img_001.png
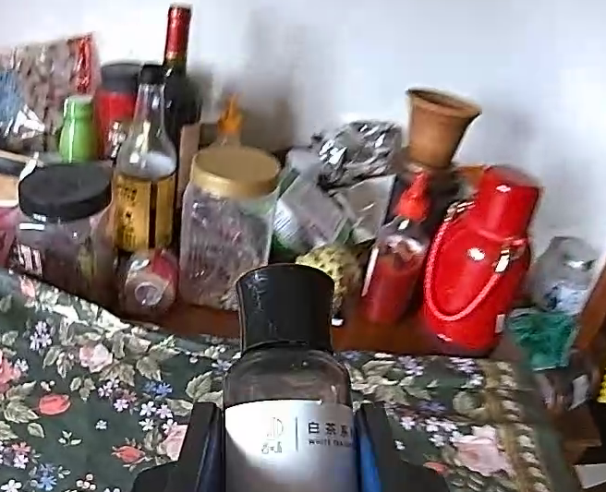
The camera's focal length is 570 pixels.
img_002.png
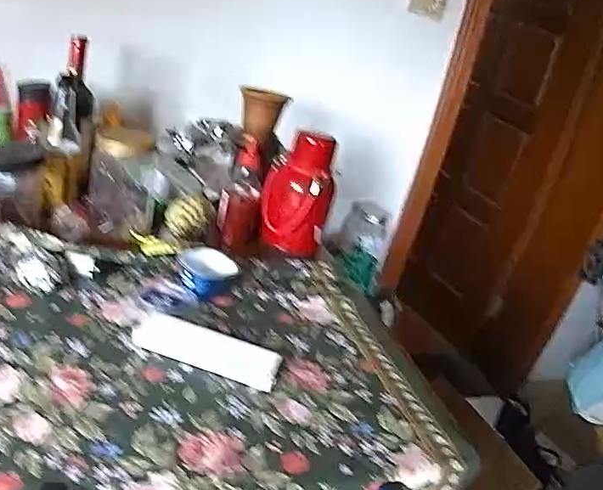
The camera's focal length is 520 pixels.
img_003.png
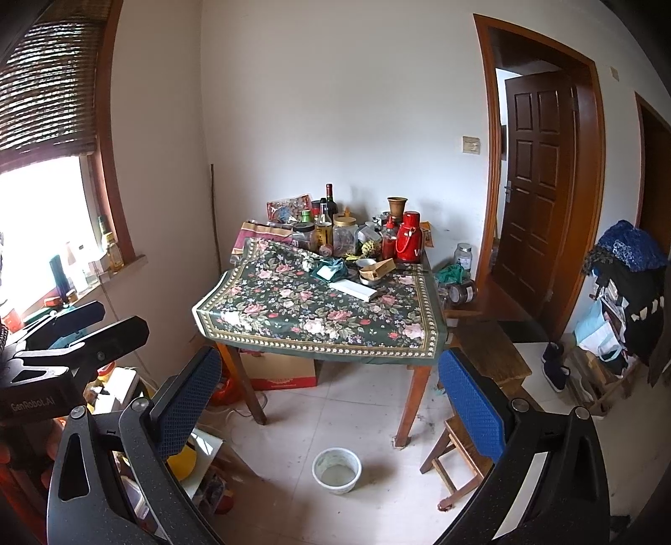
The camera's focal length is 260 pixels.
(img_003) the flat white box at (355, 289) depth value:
76.8 centimetres.
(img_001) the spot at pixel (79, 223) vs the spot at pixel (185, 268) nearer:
The spot at pixel (79, 223).
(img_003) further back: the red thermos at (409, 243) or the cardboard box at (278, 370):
The cardboard box.
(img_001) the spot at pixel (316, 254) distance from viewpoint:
60.6 centimetres.
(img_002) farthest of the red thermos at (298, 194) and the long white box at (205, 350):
The red thermos.
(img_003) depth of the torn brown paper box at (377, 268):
79.9 centimetres.
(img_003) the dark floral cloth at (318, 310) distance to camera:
70.4 centimetres.
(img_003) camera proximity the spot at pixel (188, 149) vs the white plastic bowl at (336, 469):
The white plastic bowl at (336, 469).
